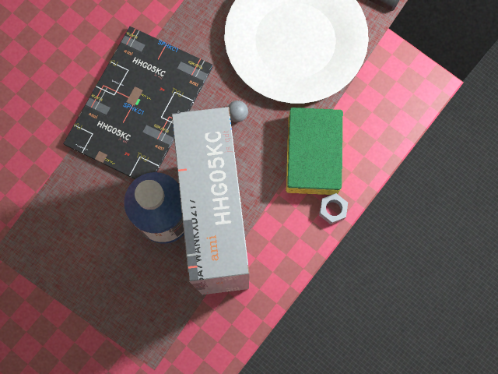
Input: quick check: the point at [64, 103] or the bottle at [156, 207] closer to cam?
Output: the bottle at [156, 207]
Input: depth check: the sponge at [314, 151] beyond the box at [210, 201]?
Output: yes
Input: The plate at [296, 46] — depth?
Output: 92.6 centimetres
